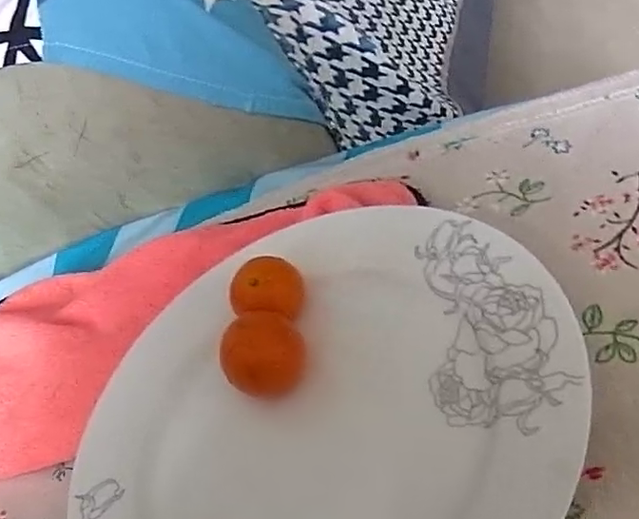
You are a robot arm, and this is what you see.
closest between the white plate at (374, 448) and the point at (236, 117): The white plate at (374, 448).
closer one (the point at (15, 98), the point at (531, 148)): The point at (531, 148).
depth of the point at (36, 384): 32.7 centimetres.
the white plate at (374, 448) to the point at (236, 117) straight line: 22.8 centimetres.
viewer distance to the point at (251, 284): 28.1 centimetres.
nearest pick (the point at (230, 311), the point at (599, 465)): The point at (599, 465).
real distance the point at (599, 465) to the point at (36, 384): 26.1 centimetres.
